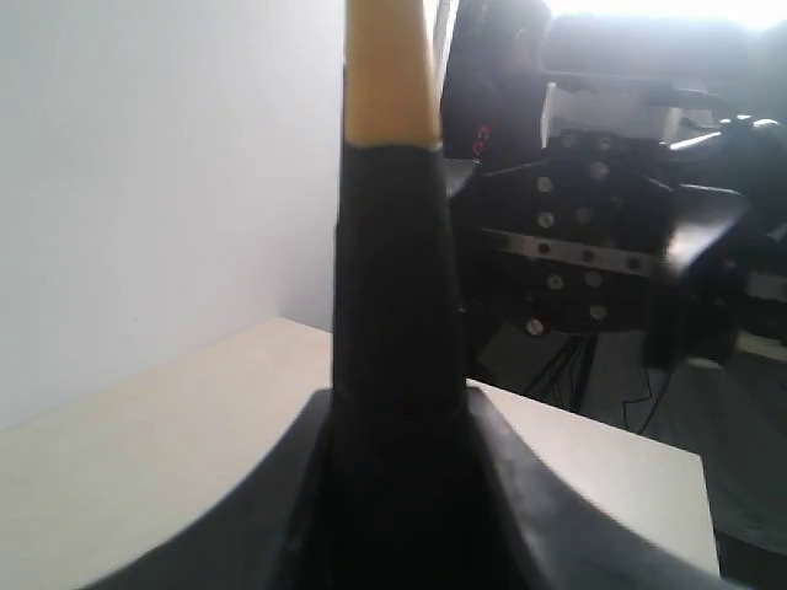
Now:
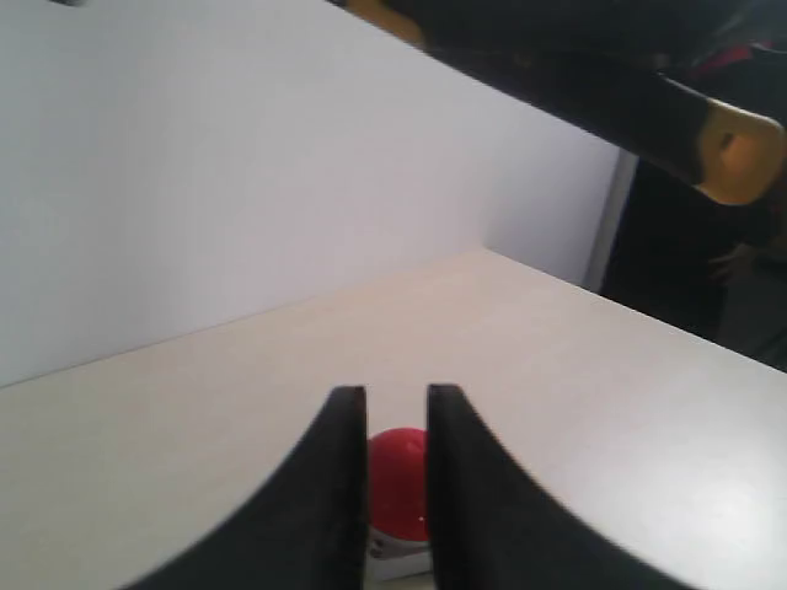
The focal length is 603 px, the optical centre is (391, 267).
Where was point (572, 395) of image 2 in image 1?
hidden
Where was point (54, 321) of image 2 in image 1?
out of view
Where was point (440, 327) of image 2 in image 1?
[229, 413]
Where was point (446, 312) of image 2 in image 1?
[236, 395]
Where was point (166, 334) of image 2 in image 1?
out of view
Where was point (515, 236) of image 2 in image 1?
[307, 304]
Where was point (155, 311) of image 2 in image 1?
out of view
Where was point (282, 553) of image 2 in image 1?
on the gripper
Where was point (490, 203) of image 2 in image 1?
[276, 275]
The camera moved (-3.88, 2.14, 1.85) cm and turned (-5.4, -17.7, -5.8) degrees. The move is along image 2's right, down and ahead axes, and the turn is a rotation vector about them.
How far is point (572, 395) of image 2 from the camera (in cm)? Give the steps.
In image 1: hidden, so can't triangulate
Depth ≈ 68.3 cm
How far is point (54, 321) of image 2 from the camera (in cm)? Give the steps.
In image 1: out of view, so can't triangulate
Depth ≈ 55.3 cm
